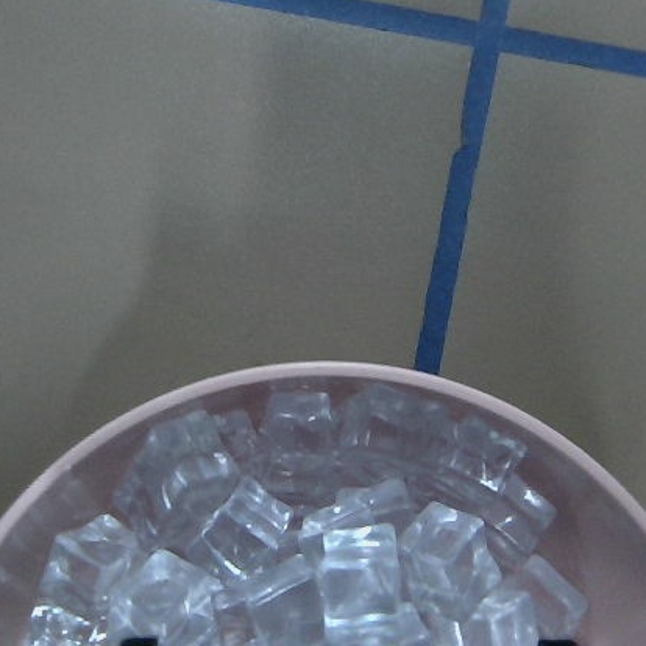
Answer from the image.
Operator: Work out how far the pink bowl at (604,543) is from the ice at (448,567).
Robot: 0.044 metres
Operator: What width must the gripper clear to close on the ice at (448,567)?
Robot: 0.028 metres
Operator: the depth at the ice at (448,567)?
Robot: 0.209 metres
